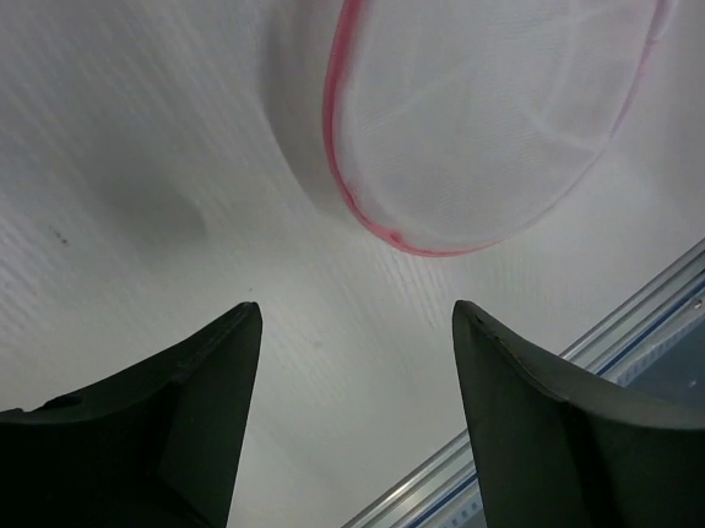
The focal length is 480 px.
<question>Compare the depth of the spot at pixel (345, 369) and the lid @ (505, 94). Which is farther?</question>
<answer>spot at pixel (345, 369)</answer>
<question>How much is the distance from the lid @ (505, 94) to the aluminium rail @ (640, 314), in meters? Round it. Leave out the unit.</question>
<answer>0.29</answer>
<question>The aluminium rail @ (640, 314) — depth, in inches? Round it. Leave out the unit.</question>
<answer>16</answer>
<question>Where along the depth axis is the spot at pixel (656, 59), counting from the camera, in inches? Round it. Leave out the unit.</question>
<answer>9</answer>
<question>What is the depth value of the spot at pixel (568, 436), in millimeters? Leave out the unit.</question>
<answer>68</answer>
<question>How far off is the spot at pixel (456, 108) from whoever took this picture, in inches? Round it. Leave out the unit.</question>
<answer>8</answer>
